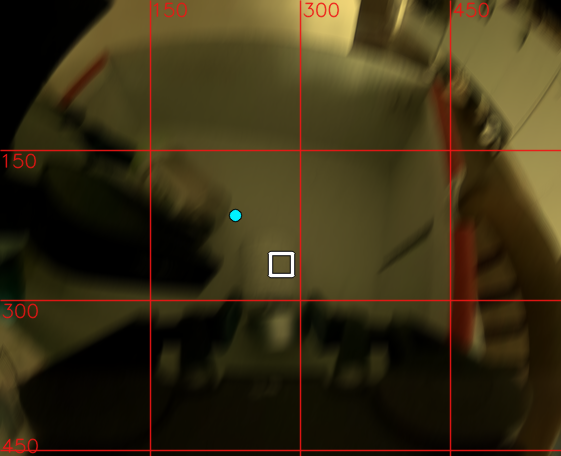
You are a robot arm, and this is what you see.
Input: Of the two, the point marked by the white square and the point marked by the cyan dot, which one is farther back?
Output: The farther one is the point marked by the cyan dot.
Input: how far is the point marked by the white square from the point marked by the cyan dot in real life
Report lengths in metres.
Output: Somewhere around 0.081 m.
